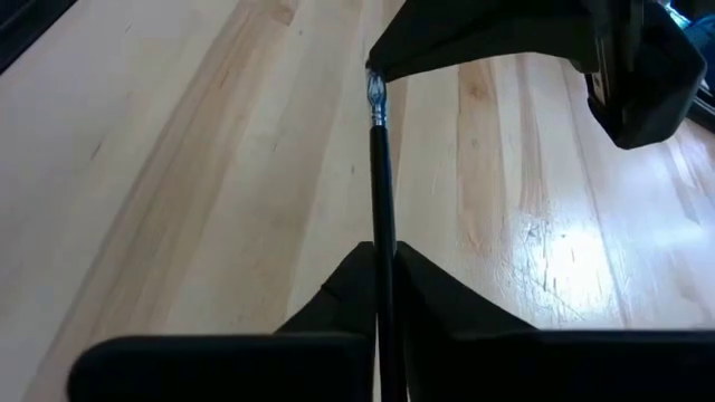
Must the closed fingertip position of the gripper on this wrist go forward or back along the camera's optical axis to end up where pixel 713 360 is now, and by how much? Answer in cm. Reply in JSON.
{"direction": "back", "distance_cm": 7.5}

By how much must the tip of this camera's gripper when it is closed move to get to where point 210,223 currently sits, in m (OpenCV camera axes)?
(-0.072, -0.007, 0.044)

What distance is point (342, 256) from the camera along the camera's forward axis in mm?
174

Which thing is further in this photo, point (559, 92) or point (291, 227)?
point (559, 92)

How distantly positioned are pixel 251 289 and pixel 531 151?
0.242 metres

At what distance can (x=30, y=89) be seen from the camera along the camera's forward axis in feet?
0.473

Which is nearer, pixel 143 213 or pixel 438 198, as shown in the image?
pixel 143 213

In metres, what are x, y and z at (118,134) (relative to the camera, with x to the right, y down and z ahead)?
(-0.100, -0.026, 0.152)

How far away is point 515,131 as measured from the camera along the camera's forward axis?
0.954 feet

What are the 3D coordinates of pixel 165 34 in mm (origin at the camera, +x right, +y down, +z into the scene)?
(-98, -84, 185)

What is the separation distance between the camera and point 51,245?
12.5 centimetres

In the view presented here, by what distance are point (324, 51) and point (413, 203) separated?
113mm

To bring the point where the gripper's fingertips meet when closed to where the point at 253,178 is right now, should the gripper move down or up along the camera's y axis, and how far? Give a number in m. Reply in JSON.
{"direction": "up", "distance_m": 0.027}

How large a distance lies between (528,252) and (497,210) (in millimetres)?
34

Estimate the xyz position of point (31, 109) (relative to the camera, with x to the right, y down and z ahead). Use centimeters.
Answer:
(-12.8, -3.4, 14.1)

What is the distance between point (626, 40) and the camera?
132mm

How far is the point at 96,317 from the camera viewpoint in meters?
0.122

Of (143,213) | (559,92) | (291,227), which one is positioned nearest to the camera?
(143,213)

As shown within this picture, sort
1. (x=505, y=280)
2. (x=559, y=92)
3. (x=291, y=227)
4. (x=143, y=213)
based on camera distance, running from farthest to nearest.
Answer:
(x=559, y=92)
(x=505, y=280)
(x=291, y=227)
(x=143, y=213)

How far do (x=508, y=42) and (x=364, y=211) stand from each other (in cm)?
10.2

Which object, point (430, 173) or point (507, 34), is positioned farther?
point (430, 173)

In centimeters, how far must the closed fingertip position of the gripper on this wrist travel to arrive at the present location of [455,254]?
10.8

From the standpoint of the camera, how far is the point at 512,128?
0.951 feet

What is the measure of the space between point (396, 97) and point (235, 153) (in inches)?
4.69

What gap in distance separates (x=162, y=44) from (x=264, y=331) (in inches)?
5.86

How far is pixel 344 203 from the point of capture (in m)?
0.188

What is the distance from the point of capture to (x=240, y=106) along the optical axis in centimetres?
18.6
